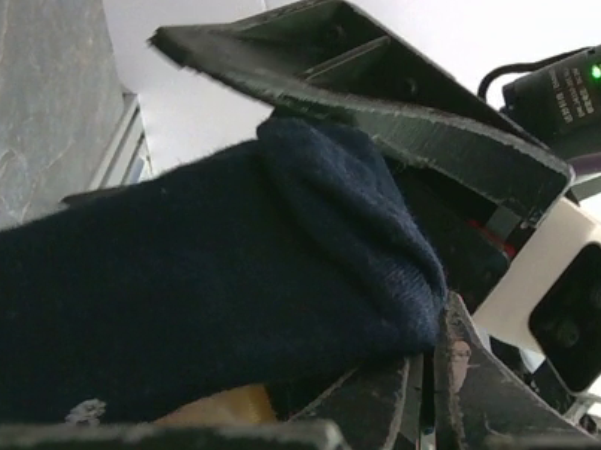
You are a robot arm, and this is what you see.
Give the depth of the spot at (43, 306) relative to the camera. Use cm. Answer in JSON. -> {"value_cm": 12.9}
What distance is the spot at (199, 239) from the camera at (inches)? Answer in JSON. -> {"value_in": 5.1}
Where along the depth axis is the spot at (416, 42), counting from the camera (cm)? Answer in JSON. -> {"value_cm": 66.6}
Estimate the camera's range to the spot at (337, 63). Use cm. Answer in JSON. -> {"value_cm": 18.8}
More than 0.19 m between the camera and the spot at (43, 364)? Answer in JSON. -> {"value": false}
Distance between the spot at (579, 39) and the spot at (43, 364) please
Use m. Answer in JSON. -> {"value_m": 0.677}
